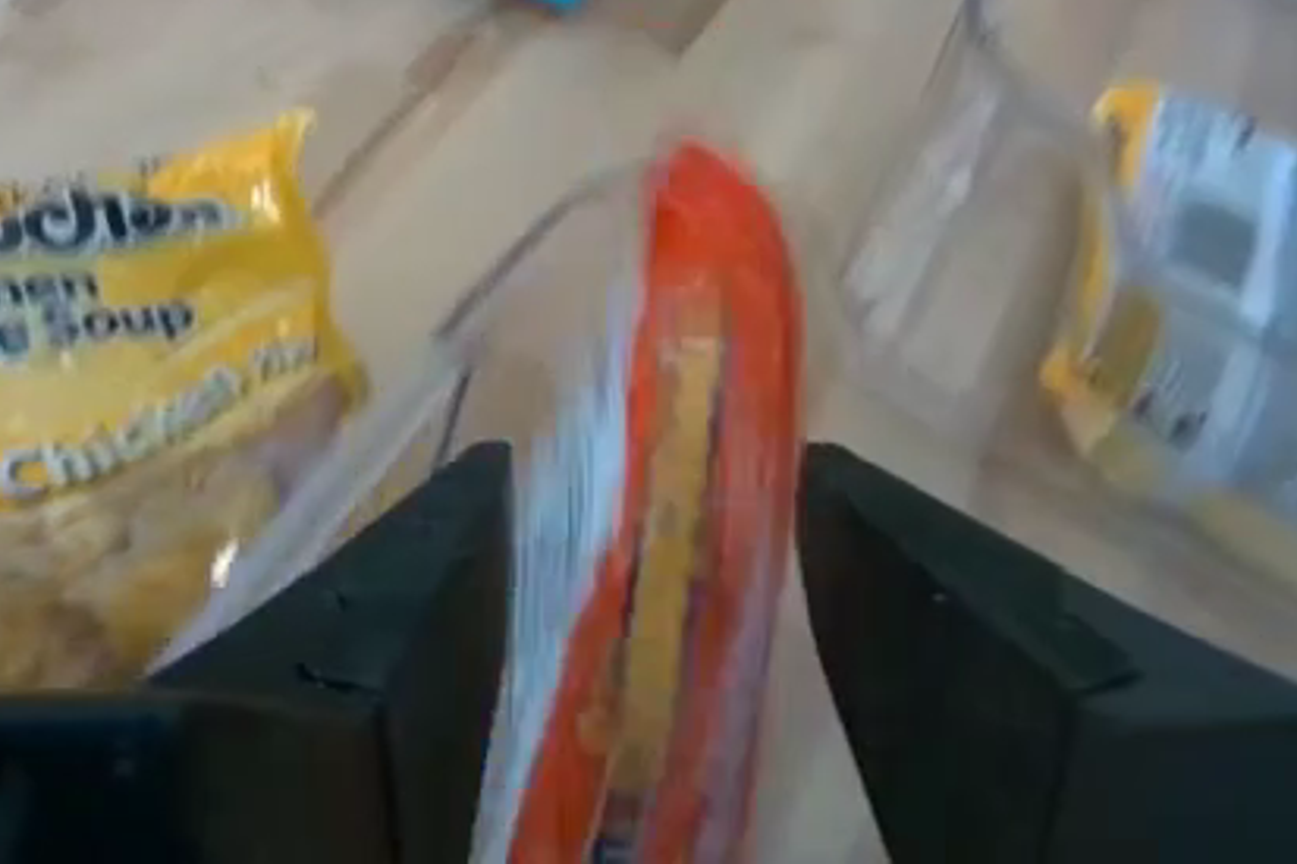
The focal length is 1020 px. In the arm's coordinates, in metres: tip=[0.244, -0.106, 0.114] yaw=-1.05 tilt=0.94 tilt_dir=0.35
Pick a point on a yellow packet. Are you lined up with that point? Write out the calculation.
Yellow packet: pixel (1216, 435)
Going straight down, the gripper lands at: (482, 718)
Error right in the image ≈ 0.175 m
Error up in the image ≈ 0.067 m
Image right, in the arm's axes = (cos(yaw), sin(yaw)) = (cos(-1.05), sin(-1.05)) = (0.498, -0.867)
Image up, in the arm's axes = (-sin(yaw), cos(yaw)) = (0.867, 0.498)
Move = error right × image right + error up × image up = 0.175 × (0.498, -0.867) + 0.067 × (0.867, 0.498) = (0.145, -0.118) m
New position = tip + move = (0.244, -0.106) + (0.145, -0.118) = (0.389, -0.224) m
Length of the move = √(0.145² + (-0.118)²) = 0.187 m
Lined up (within 0.02 m)? 0.187 ≥ 0.02, so no
